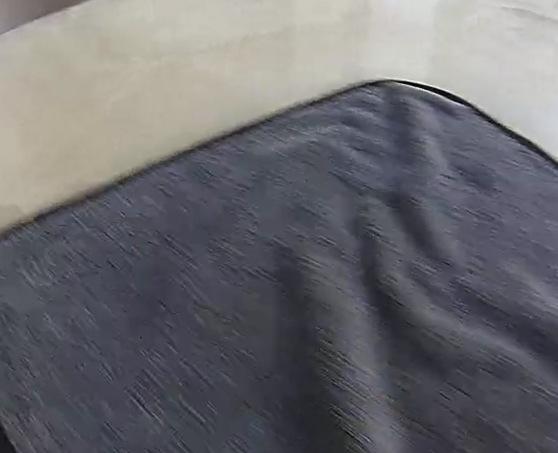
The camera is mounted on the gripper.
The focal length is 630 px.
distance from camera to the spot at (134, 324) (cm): 21.7
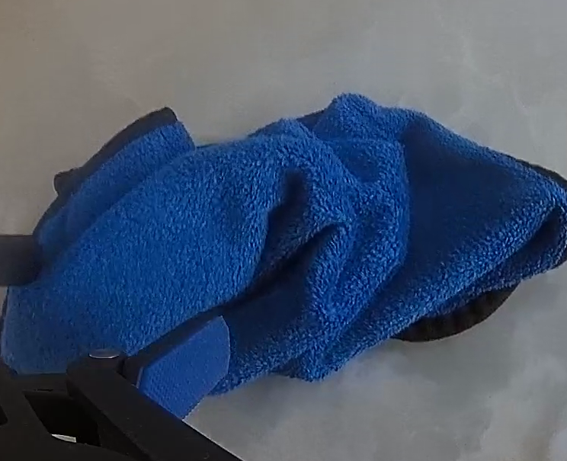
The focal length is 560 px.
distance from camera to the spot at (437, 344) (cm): 21.1
